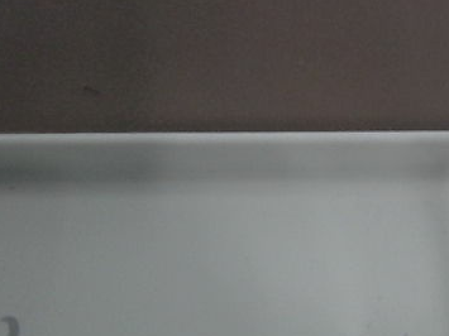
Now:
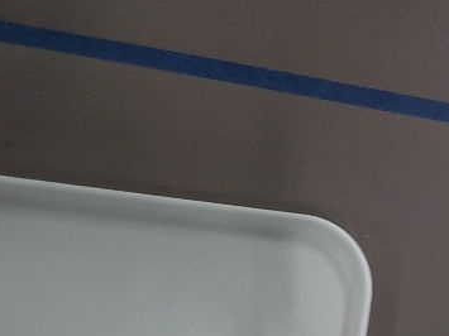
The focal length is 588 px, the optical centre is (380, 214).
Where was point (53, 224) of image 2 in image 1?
[106, 199]
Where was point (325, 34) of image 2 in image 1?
out of view
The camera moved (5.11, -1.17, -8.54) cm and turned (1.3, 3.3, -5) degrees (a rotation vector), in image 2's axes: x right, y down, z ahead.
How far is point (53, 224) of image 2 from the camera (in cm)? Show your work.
Match in image 1: (106, 199)
Lens distortion: small
With the camera's turn undone = (106, 199) rotated by (-1.3, -3.3, 5) degrees = (66, 186)
Disparity in y = 186 - 224 = -38 px
Pixels from centre = 186 - 214 = -28 px
Depth = (focal length * move down - pixels from centre * move ahead) / disparity = (588 * (-1.17) - (-28) * (-8.54)) / (-38) = (-687.96 - 239.12) / (-38) = -927.08 / (-38) = 24.4 cm
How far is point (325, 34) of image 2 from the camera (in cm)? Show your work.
Match in image 1: out of view, so can't triangulate
Estimated depth: about 27.1 cm
